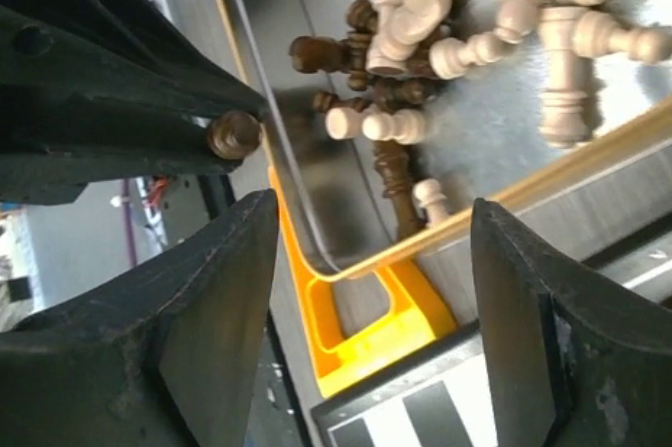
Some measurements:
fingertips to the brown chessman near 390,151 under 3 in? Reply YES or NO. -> NO
